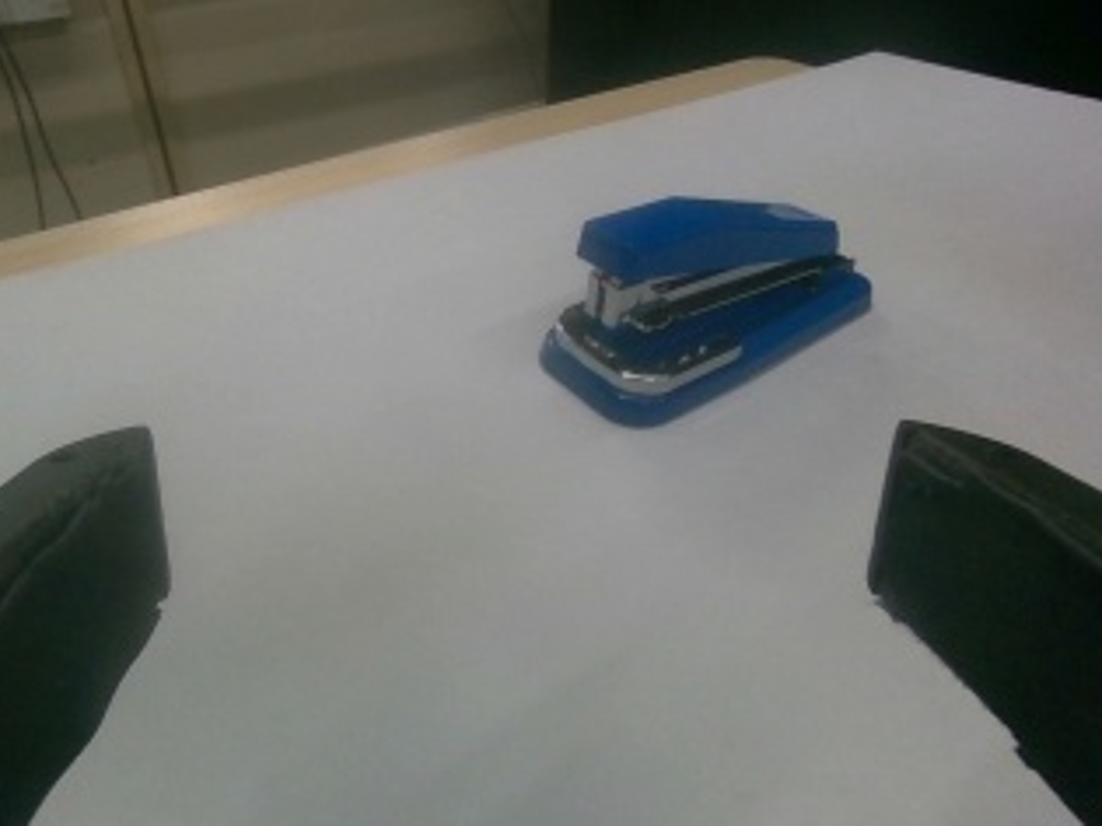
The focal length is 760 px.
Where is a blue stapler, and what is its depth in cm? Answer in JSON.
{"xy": [725, 281], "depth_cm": 26.7}
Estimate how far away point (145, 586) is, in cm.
8.3
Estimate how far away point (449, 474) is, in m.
0.236
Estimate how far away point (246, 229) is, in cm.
37.3
